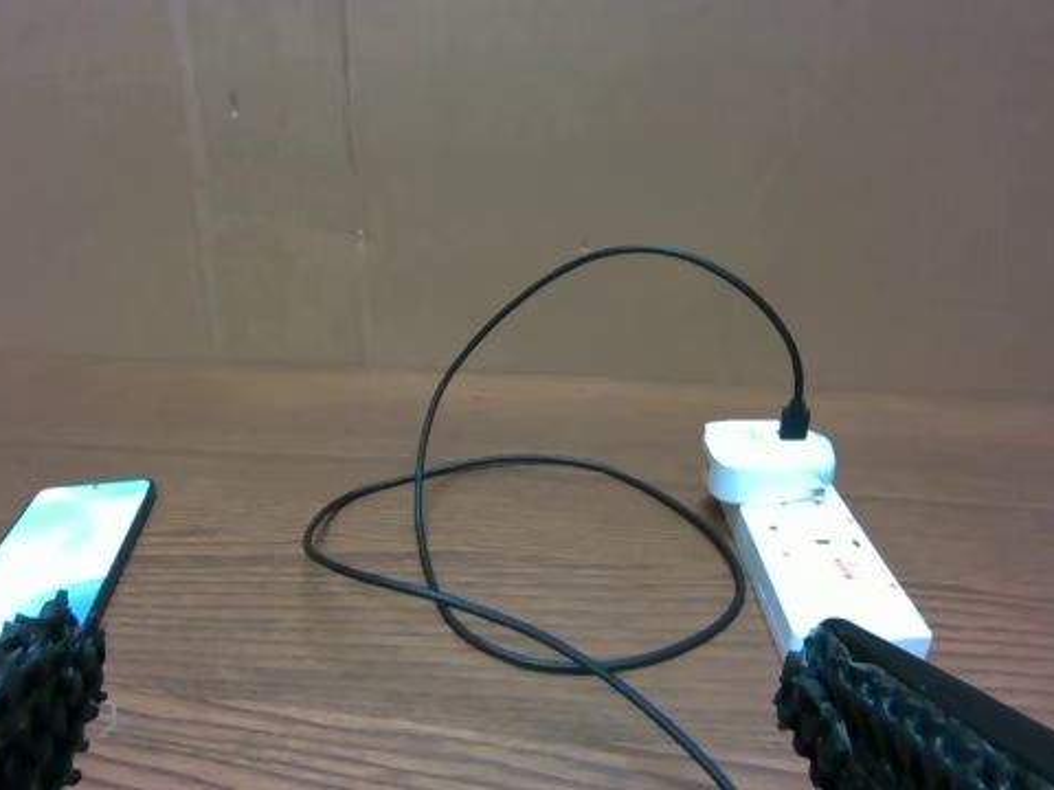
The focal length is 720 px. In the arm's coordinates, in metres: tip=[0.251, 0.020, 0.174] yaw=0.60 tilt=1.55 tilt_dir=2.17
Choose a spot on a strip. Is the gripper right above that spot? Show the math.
Strip: pixel (822, 562)
Going straight down, the gripper lands: below the image
Error right in the image: about 0.180 m
Error up in the image: about 0.216 m
Image right, in the arm's axes = (cos(yaw), sin(yaw)) = (cos(0.60), sin(0.60)) = (0.825, 0.565)
Image up, in the arm's axes = (-sin(yaw), cos(yaw)) = (-0.565, 0.825)
Move = error right * image right + error up * image up = 0.180 * (0.825, 0.565) + 0.216 * (-0.565, 0.825) = (0.026, 0.280) m
New position = tip + move = (0.251, 0.020) + (0.026, 0.280) = (0.277, 0.300) m
Distance to move = sqrt(0.026^2 + 0.280^2) = 0.281 m
Lined up (within 0.02 m)? 0.281 >= 0.02, so no
